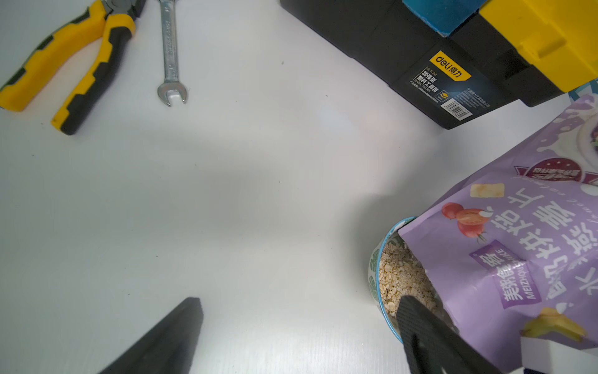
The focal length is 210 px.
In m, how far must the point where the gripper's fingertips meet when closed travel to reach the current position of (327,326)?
0.159

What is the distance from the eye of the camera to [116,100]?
0.661 feet

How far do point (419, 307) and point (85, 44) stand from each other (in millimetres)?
325

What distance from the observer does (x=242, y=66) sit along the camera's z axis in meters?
0.255

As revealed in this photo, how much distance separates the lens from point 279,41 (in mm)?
281

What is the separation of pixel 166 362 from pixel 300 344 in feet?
0.559

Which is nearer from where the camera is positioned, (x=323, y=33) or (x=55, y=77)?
(x=55, y=77)

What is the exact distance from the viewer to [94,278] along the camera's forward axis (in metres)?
0.169

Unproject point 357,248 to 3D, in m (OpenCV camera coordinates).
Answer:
(0.071, 0.071, 0.254)

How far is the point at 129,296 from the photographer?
0.174m

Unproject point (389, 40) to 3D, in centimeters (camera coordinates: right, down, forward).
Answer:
(11.7, -17.6, 27.1)

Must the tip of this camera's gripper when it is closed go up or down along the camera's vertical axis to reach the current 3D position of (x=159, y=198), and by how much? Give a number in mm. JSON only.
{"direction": "up", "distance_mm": 40}

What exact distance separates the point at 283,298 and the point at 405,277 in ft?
0.439

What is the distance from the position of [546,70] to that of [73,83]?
1.547 feet

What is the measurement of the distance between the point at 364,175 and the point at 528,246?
0.159 meters

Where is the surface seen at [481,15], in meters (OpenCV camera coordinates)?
(0.180, -0.157, 0.205)

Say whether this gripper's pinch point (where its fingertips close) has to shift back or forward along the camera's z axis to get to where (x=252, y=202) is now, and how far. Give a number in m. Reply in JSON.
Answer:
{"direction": "forward", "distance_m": 0.129}

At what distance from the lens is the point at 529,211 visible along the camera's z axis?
169mm

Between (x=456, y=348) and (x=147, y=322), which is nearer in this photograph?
(x=456, y=348)

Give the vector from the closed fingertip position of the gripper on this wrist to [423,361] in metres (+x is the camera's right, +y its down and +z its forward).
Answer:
(0.047, 0.012, -0.016)

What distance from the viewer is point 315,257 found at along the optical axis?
234 mm

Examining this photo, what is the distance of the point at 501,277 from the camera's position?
0.160m

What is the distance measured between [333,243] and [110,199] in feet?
0.724

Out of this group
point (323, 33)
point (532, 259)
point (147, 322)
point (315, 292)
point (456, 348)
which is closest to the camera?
point (456, 348)

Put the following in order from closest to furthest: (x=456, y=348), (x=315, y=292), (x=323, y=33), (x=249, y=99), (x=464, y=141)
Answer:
(x=456, y=348) < (x=315, y=292) < (x=249, y=99) < (x=323, y=33) < (x=464, y=141)

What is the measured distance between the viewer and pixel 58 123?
171mm

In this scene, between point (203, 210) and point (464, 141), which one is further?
point (464, 141)
